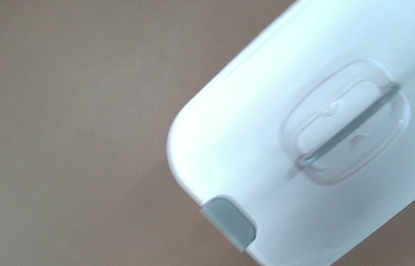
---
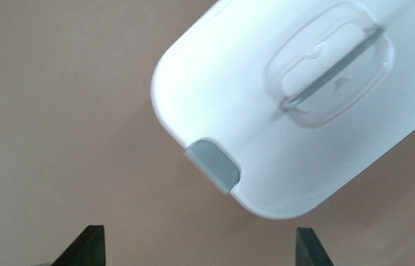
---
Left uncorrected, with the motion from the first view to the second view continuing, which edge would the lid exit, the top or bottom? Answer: top
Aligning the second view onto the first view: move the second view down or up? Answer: down
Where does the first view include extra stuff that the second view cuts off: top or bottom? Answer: top
